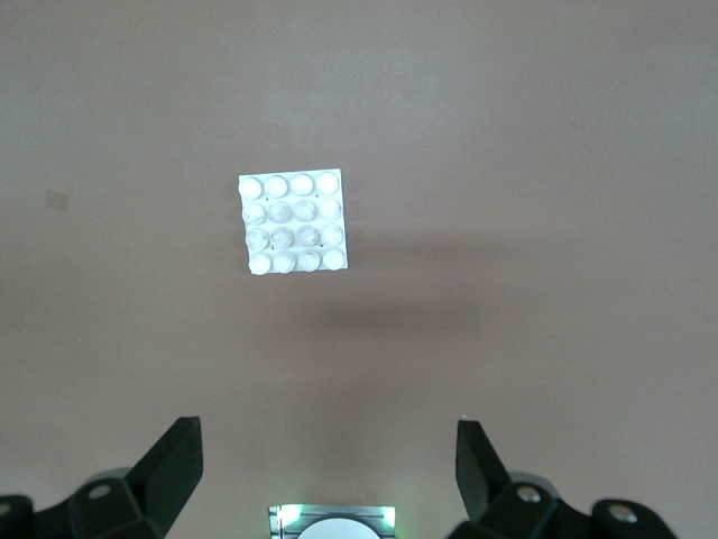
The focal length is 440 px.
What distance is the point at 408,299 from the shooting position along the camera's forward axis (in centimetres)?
58.4

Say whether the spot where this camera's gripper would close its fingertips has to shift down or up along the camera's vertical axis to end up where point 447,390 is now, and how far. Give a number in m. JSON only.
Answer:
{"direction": "down", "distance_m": 0.109}

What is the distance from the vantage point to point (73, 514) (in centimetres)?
9.8

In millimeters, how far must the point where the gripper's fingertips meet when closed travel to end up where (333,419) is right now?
496

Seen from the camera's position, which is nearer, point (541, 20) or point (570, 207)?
point (541, 20)

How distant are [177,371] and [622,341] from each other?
623 millimetres

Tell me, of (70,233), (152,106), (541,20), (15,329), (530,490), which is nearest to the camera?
(530,490)

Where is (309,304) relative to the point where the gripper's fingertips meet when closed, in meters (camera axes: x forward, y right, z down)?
(0.427, -0.061, -0.014)

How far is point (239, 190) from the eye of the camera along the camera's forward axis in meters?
0.529

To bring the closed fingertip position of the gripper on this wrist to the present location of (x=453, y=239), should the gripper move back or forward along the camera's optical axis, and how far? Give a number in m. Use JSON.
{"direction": "forward", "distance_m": 0.397}

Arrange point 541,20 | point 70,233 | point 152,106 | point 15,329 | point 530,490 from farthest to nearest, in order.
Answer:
point 15,329, point 70,233, point 152,106, point 541,20, point 530,490

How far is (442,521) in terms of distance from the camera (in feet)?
2.220

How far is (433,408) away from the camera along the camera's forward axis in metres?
0.625

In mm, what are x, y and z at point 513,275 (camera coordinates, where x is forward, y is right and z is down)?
(571, 199, 6)

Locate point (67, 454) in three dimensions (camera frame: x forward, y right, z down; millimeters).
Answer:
(661, -452, 281)

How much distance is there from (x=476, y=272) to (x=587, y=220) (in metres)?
0.153

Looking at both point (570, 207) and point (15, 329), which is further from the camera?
point (15, 329)

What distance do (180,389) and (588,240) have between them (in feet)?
1.964

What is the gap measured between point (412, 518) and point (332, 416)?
0.219 metres

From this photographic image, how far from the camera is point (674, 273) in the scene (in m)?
0.564

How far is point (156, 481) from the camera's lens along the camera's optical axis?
11.7 centimetres

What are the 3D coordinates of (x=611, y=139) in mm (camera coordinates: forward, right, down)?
(524, 304, -160)

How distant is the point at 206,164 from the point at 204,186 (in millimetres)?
28

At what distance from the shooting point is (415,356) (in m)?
0.605

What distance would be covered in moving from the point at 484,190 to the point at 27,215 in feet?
1.952

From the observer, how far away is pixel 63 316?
602 millimetres

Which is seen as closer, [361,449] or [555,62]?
[555,62]
